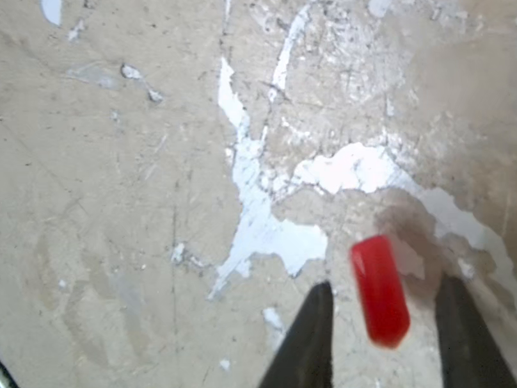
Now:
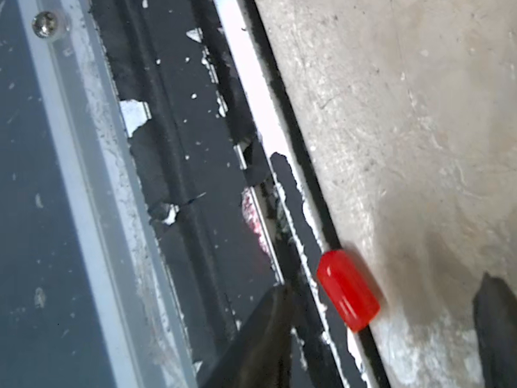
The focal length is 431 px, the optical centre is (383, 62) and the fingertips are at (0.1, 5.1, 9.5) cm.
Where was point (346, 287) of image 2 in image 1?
out of view
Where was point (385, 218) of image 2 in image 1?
out of view
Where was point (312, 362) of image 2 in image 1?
out of view
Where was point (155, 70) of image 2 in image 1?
out of view
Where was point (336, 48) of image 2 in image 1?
[8, 303]
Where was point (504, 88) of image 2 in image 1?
[123, 293]
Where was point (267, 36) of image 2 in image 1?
out of view
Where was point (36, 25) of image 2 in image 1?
out of view
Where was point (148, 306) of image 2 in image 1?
out of view
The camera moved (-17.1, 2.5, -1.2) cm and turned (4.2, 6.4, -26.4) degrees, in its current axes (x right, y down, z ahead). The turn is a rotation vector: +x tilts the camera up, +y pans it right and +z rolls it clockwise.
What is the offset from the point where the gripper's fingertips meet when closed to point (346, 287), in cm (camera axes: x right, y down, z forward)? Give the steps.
Same point in image 1: out of view, so can't triangulate
Depth by eye ~ 14.1 cm
Right of the camera ~ -1.2 cm
Down from the camera ~ 6.8 cm
From the fingertips = (right, down, depth) - fingertips = (-1.2, 6.8, 14.1) - (0.1, 5.1, 9.5) = (-1.3, 1.7, 4.6) cm
Between the fingers? no
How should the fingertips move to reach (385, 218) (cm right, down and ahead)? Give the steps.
Same point in image 1: out of view, so can't triangulate
Depth by eye ~ 14.6 cm
Right of the camera ~ 0.1 cm
Down from the camera ~ 4.9 cm
From the fingertips = (right, down, depth) - fingertips = (0.1, 4.9, 14.6) - (0.1, 5.1, 9.5) = (0.0, -0.2, 5.1) cm
Between the fingers? no
